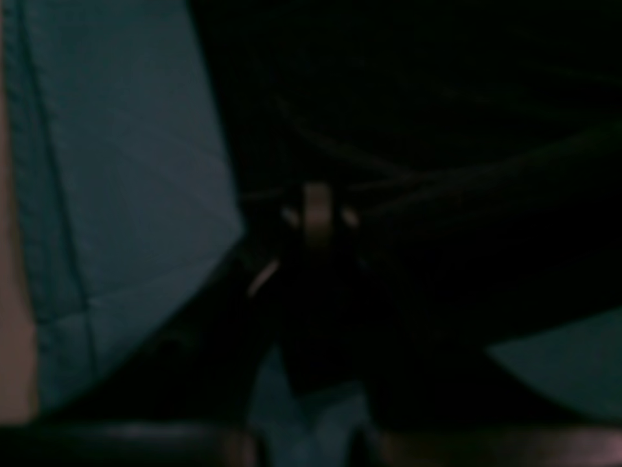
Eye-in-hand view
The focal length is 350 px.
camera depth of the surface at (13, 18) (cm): 23
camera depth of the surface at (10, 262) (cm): 21
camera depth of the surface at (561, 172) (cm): 17
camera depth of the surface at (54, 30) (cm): 23
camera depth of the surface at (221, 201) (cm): 21
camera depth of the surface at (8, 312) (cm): 20
